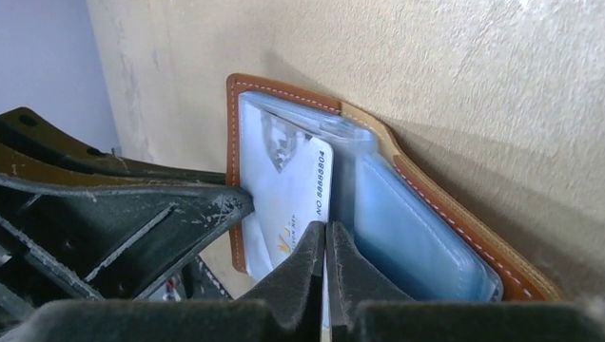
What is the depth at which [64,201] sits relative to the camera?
0.587 feet

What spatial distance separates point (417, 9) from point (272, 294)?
8.2cm

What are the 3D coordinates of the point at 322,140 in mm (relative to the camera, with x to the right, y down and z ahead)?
(7, -10, 136)

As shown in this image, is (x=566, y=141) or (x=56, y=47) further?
(x=56, y=47)

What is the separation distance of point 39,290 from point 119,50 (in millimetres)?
373

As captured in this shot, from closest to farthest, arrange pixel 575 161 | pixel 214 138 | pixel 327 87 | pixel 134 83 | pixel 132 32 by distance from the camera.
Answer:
pixel 575 161 → pixel 327 87 → pixel 214 138 → pixel 132 32 → pixel 134 83

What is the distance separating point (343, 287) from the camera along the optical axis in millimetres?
84

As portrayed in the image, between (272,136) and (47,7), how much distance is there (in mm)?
618

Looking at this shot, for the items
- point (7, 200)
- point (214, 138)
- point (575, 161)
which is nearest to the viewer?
point (575, 161)

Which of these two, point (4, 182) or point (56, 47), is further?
point (56, 47)

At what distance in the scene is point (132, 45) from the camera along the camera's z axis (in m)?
0.421

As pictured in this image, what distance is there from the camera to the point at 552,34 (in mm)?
81

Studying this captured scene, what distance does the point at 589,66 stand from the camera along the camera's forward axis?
76 millimetres

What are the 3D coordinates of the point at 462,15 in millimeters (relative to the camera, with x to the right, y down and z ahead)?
(39, -37, 98)

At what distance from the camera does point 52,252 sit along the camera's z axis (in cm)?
17.9

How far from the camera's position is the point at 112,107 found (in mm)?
646

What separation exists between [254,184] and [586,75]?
132 mm

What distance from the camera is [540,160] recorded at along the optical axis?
0.089 meters

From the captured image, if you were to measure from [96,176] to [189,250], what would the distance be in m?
0.052

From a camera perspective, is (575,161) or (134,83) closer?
(575,161)

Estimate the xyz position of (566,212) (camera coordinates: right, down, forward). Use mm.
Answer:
(58, 9, 86)

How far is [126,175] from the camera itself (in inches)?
7.48

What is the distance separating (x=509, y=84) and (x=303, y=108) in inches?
3.06
